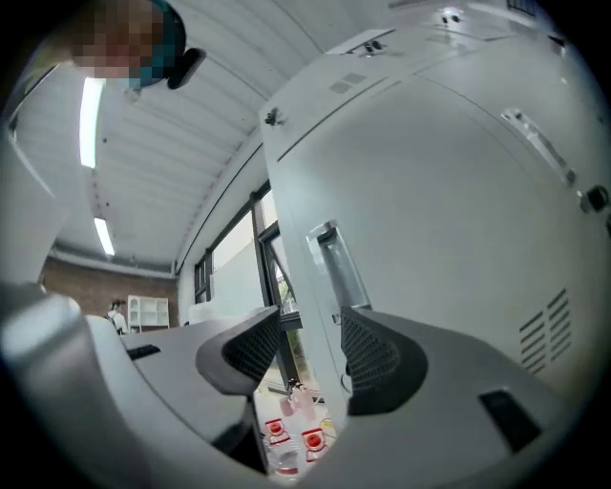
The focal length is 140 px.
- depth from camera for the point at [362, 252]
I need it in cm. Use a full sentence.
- The camera sees the point at [362, 252] at a depth of 13.6 cm.
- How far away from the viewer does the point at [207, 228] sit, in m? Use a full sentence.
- The estimated depth of the point at [207, 228] from the camera is 2.159 m.
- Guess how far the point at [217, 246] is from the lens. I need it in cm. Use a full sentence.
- The distance between the lens and the point at [217, 246] is 254.2 cm.
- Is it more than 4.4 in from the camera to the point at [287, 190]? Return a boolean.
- true
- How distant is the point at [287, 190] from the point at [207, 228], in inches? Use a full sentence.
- The direct distance between the point at [207, 228] and the point at [287, 190] works out to 101.0 in.
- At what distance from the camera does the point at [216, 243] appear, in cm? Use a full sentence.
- Along the camera's viewing axis, the point at [216, 243] is 250.1 cm out.
